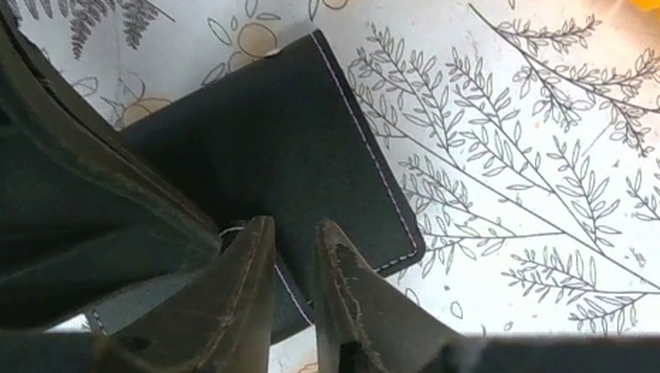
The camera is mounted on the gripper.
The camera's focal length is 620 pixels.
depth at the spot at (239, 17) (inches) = 7.9
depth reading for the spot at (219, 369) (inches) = 2.5
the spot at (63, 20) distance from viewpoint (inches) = 7.8
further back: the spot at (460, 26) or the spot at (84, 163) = spot at (460, 26)
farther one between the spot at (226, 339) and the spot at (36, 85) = spot at (36, 85)
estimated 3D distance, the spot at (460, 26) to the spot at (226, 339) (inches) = 6.2
